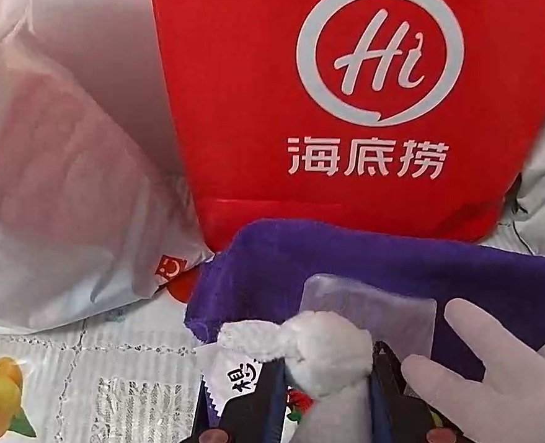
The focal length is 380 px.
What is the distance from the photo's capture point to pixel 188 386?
21.6 centimetres

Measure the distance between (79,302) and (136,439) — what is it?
0.300 ft

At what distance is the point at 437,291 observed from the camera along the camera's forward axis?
0.243 metres

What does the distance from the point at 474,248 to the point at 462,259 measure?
0.041 feet

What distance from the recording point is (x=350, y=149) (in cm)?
21.7

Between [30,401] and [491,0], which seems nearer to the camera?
[491,0]

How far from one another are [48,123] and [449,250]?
0.257m

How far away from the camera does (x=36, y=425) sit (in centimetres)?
19.2

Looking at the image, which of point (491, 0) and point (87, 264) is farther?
point (87, 264)

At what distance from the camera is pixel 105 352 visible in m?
0.232

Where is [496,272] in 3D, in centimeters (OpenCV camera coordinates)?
(15.9, 3.4, 23.7)

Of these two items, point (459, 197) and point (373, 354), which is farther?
point (459, 197)

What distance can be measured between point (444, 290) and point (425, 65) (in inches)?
6.00

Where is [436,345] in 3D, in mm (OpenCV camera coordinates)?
(104, 78, 217)

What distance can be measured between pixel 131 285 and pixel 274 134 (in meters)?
0.133

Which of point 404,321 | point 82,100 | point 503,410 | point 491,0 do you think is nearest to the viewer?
point 503,410

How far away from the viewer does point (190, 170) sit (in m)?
0.240

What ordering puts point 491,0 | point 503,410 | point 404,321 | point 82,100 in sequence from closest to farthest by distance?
1. point 503,410
2. point 491,0
3. point 82,100
4. point 404,321

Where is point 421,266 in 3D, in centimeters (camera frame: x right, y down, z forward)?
(10.1, 2.9, 24.3)

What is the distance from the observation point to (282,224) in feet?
0.838

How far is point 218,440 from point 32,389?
8.68 inches

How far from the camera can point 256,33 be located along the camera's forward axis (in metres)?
0.172

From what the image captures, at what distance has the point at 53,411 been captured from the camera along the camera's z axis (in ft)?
0.656
